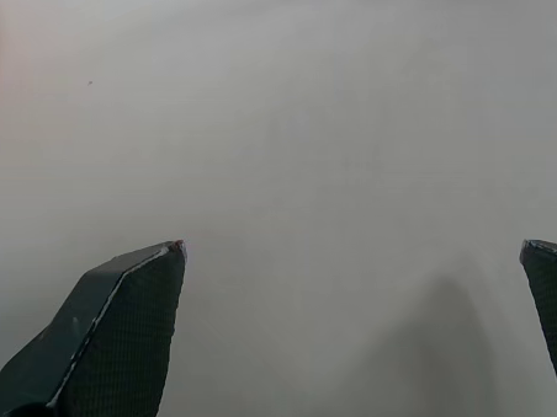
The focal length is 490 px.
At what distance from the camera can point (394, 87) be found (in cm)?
15.1

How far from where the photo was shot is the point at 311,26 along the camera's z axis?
17.4cm

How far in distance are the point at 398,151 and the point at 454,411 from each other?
0.231 ft

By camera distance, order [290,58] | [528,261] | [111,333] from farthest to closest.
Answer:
[290,58], [528,261], [111,333]

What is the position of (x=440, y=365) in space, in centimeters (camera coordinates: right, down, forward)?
(3.4, 3.3, 9.9)

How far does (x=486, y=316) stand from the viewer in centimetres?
10.4

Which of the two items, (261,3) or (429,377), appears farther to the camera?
(261,3)

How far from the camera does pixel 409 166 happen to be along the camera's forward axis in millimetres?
132

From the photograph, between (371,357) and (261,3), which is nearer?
(371,357)

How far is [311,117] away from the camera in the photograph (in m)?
0.148

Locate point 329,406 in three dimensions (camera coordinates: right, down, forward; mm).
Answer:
(10, 41, 97)

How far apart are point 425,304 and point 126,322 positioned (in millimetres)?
66

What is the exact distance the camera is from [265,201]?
0.131m

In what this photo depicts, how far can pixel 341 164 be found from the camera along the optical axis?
0.446ft

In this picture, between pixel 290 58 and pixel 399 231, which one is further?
pixel 290 58

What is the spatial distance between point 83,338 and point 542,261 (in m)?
0.079

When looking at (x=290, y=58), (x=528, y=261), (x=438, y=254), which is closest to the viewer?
(x=528, y=261)

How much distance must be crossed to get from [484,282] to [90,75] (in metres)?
0.144

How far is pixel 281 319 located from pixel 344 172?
0.046m

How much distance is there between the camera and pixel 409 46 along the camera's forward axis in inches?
6.34

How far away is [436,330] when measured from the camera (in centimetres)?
10.4

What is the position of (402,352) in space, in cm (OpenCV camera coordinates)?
(2.7, 3.1, 10.2)

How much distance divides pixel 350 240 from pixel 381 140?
3.5 cm
